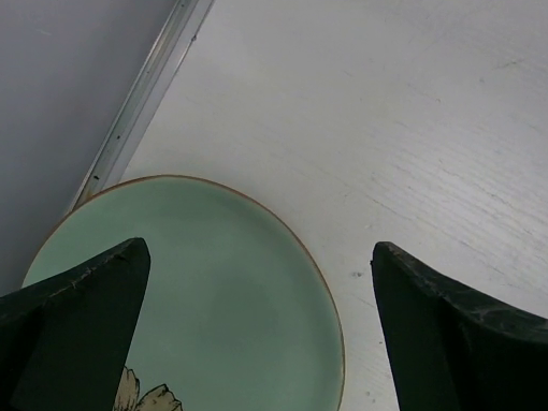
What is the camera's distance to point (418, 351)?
0.102m

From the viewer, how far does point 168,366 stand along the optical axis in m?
0.264

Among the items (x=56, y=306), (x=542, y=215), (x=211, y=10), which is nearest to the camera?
(x=56, y=306)

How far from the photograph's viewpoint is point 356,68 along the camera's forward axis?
24.3 cm

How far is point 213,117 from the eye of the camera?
0.257 m

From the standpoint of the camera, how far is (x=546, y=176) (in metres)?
0.229

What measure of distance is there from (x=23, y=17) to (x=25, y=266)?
6.90 inches

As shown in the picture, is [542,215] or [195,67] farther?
[195,67]

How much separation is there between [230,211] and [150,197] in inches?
2.00

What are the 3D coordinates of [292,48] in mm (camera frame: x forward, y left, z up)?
(248, -11, 93)

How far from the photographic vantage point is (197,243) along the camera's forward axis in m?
0.259

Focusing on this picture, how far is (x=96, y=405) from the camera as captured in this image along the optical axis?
10.9cm

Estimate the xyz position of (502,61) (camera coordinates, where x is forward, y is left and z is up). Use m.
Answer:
(0.231, -0.127, 0.080)

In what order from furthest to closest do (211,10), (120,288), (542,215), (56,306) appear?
(211,10)
(542,215)
(120,288)
(56,306)

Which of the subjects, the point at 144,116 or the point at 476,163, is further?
the point at 144,116

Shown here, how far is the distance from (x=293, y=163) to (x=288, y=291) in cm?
7.6

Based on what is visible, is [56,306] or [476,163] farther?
[476,163]

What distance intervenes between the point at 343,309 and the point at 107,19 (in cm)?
21.7

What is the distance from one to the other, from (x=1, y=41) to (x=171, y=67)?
95 millimetres

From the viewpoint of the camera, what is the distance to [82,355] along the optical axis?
3.97 inches

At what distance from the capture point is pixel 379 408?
0.807 feet

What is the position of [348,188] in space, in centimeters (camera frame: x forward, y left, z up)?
(24.5, -4.3, 1.0)
